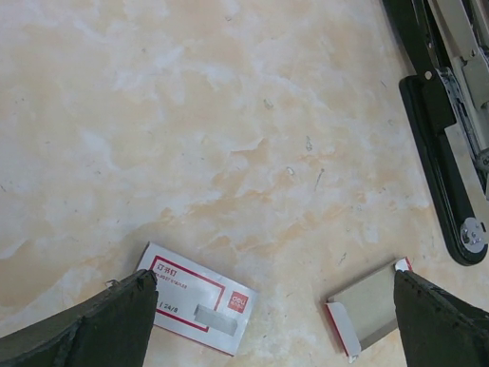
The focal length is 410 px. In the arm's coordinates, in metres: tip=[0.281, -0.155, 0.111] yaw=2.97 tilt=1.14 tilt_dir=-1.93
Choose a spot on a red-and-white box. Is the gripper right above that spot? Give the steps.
Red-and-white box: at (204, 306)
Going straight down, the gripper lands at: (213, 296)
Error right in the image ≈ -0.004 m
Error up in the image ≈ -0.006 m
Image right, in the arm's axes = (cos(yaw), sin(yaw)) = (cos(2.97), sin(2.97)) = (-0.985, 0.171)
Image up, in the arm's axes = (-sin(yaw), cos(yaw)) = (-0.171, -0.985)
Move = error right × image right + error up × image up = -0.004 × (-0.985, 0.171) + (-0.006) × (-0.171, -0.985) = (0.005, 0.005) m
Target = tip + move = (0.281, -0.155) + (0.005, 0.005) = (0.286, -0.150) m
Length of the move = √(0.005² + 0.005²) = 0.007 m
Lined up (within 0.02 m)? 0.007 < 0.02, so yes
